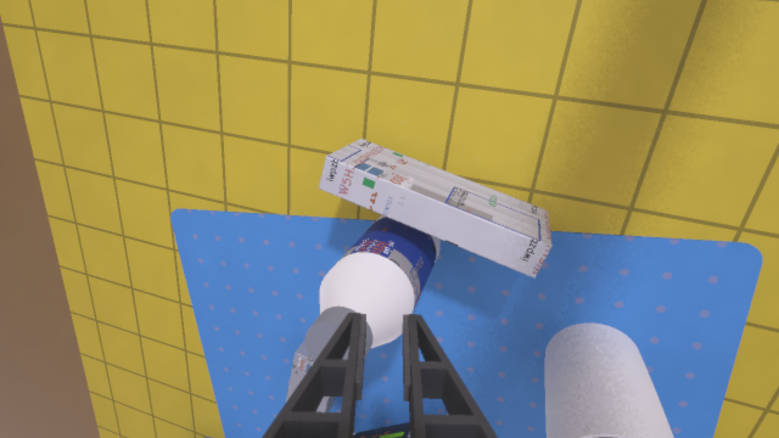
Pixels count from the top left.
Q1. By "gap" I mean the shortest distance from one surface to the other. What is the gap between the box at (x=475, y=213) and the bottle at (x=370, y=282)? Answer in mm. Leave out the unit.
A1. 15

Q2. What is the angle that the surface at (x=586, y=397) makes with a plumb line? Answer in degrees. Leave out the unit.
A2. 0

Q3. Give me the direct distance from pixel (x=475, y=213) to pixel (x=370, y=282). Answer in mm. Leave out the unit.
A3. 68

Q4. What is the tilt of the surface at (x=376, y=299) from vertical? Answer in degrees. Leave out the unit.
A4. 28

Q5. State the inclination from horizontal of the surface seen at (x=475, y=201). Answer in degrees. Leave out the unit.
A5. 90

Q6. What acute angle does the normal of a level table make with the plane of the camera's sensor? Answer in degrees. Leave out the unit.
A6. 63

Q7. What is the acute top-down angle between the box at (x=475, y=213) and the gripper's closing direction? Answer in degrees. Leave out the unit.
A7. 16

